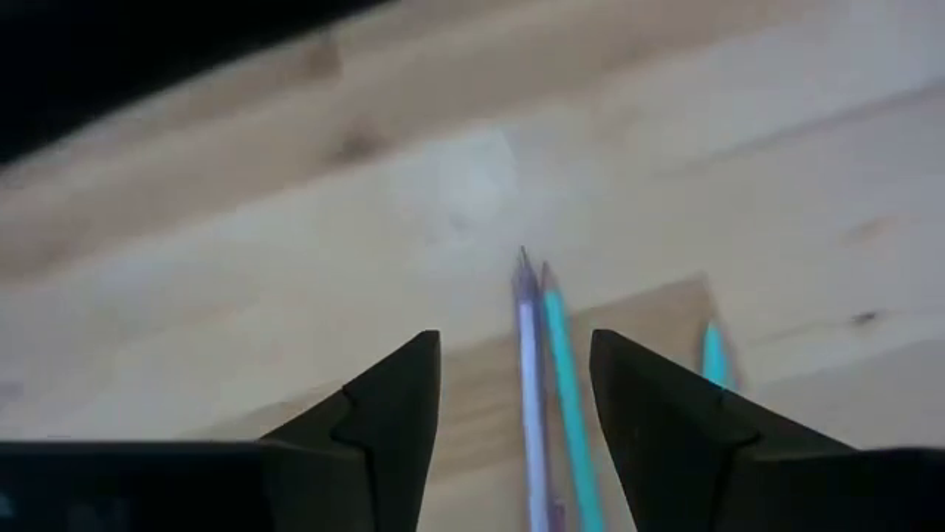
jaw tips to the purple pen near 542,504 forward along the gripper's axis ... 43 millimetres.
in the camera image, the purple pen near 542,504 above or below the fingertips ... Below.
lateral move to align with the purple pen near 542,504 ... Right by 15 millimetres.
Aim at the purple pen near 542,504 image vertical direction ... Down.
